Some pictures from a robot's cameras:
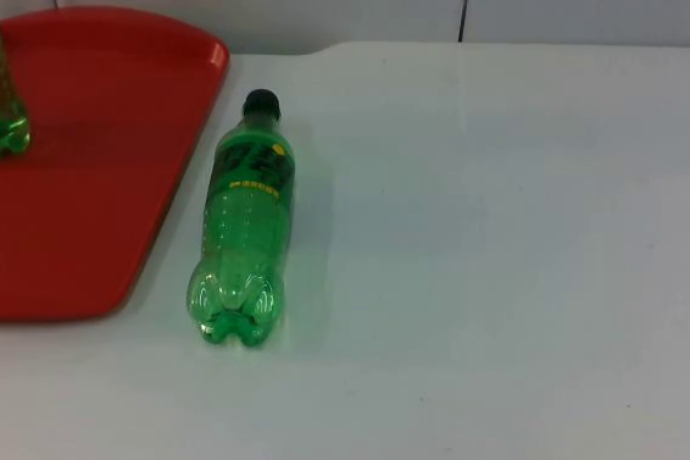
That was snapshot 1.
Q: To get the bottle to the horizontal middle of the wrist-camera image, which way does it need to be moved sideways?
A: right
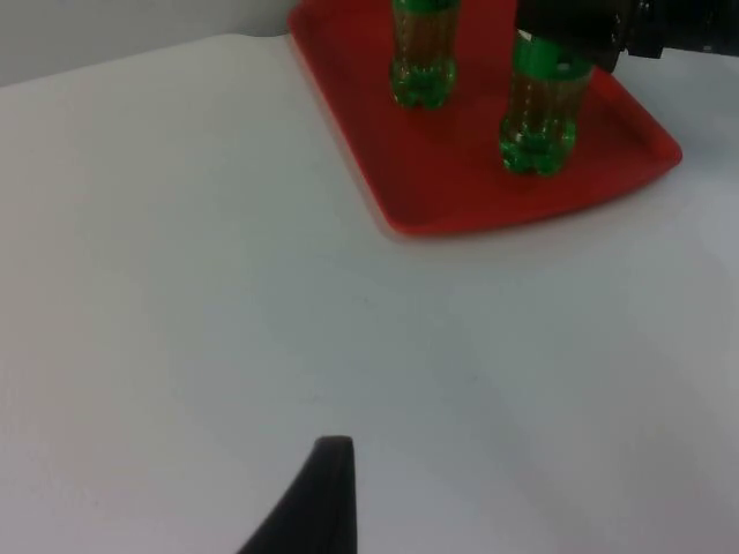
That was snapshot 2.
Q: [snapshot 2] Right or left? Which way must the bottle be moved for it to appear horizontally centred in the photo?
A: left
